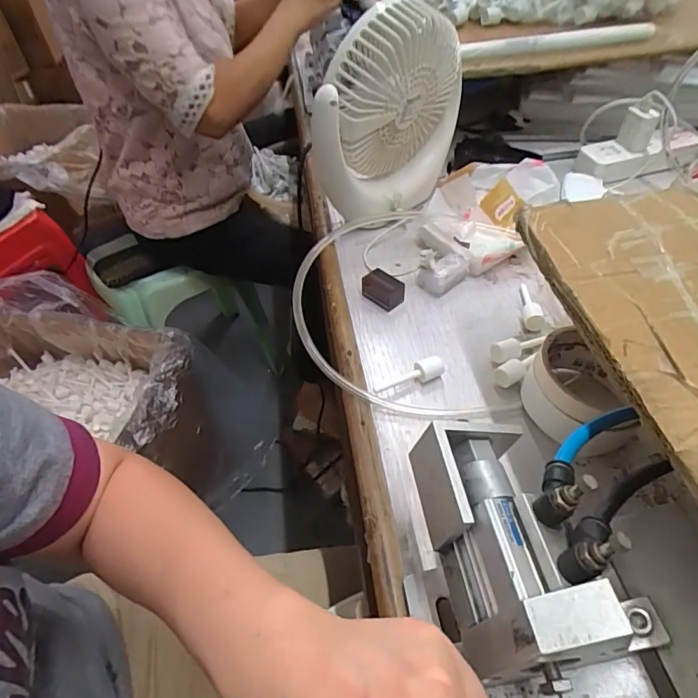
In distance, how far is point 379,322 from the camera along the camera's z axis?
1.526 ft

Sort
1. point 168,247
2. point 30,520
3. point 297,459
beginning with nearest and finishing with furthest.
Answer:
point 30,520 → point 168,247 → point 297,459

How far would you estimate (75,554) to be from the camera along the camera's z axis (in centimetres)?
30.5

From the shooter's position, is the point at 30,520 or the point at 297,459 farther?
the point at 297,459

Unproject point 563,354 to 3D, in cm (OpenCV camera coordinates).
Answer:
(18.0, 0.5, 39.7)

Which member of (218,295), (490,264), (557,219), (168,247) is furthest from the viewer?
(218,295)

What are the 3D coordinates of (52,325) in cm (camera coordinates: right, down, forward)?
(-53.4, -4.2, 85.3)

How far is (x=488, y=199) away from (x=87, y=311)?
0.80m

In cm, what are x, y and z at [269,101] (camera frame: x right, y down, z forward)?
(-18.2, -57.1, 108.8)

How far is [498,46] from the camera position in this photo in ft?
1.91

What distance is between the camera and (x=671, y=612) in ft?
0.76

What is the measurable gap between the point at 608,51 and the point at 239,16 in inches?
28.01

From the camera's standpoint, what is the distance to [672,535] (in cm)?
25.8

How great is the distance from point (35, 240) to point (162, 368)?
65.2 centimetres

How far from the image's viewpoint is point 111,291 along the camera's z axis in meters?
0.98

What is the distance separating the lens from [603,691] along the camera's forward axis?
8.77 inches

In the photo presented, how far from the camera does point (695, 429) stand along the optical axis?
207 millimetres

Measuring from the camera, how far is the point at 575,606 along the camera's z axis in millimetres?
191

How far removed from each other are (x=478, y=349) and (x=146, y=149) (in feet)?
2.20

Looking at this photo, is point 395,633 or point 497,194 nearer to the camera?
point 395,633

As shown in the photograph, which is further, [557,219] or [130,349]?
[130,349]

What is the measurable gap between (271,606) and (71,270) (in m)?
1.18

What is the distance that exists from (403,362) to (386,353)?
0.02 metres
